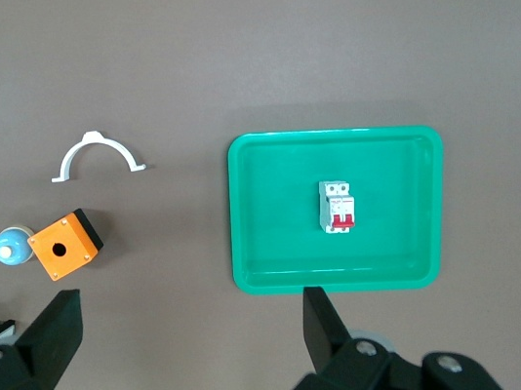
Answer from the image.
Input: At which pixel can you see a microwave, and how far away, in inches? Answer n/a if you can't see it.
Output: n/a
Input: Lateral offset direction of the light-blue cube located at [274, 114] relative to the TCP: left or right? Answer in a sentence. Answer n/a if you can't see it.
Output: n/a
Input: Straight-line distance, gripper fingertips to the breaker? In inches, please. Tell me briefly. Answer n/a if you can't see it.
Output: 17.0 inches in a straight line.
